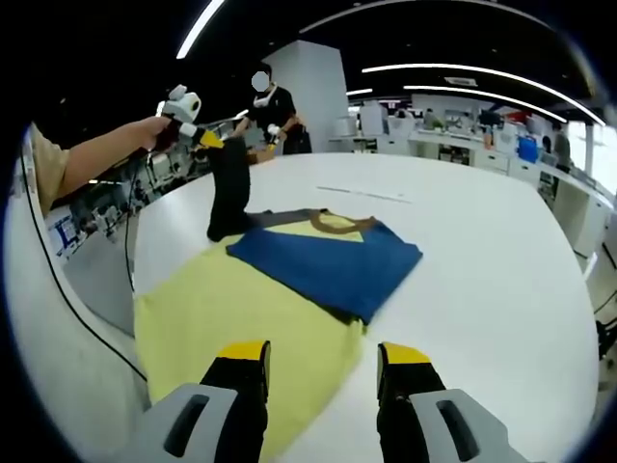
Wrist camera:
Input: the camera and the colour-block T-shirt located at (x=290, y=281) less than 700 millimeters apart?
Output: yes
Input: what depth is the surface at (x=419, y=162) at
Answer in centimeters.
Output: 74.0 centimeters
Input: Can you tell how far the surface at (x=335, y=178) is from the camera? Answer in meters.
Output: 0.655 meters
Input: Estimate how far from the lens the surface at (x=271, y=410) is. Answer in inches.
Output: 5.2 inches
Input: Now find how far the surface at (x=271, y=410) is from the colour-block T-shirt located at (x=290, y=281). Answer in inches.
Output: 6.4 inches
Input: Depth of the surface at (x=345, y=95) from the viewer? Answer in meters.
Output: 2.788 meters
